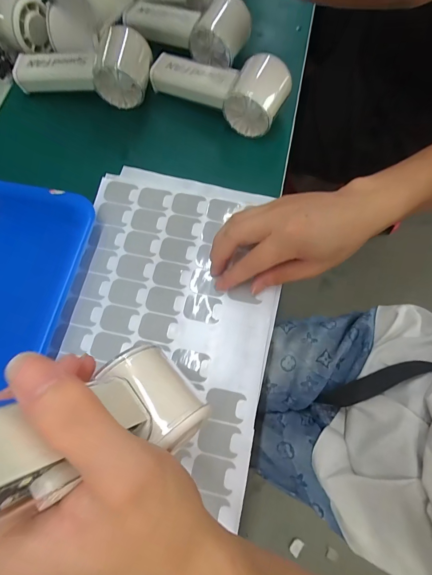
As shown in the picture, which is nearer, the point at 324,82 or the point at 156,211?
the point at 156,211

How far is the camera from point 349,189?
0.897 ft

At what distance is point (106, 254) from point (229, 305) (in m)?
0.133

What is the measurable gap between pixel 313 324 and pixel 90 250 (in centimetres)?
29.1

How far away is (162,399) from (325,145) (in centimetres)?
62.7

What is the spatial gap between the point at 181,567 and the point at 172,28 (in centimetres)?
48.6

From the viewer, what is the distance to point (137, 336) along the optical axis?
28.4 cm

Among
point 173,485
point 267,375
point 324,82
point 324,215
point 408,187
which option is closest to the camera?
point 173,485

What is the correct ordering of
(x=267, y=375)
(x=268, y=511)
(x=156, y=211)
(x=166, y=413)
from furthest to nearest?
(x=268, y=511)
(x=267, y=375)
(x=156, y=211)
(x=166, y=413)

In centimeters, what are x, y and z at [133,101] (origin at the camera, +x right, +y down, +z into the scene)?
(-9.5, -21.3, 35.7)

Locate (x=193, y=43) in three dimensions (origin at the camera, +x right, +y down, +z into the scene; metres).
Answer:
(-0.026, -0.281, 0.358)

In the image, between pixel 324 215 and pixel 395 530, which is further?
pixel 395 530

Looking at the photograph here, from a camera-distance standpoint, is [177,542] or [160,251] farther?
[160,251]

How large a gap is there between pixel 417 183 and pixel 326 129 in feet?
1.282

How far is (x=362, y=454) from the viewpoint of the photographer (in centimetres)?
35.0

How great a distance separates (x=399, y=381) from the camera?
36.2cm

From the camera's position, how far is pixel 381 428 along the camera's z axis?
0.345 metres

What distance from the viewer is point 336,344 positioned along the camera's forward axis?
0.403 metres

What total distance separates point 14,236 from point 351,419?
0.428 meters

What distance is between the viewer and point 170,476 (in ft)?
0.401

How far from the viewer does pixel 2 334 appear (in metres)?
0.292

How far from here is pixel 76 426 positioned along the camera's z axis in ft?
0.359

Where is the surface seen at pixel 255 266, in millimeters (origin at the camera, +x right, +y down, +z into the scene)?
(34, -18, 267)
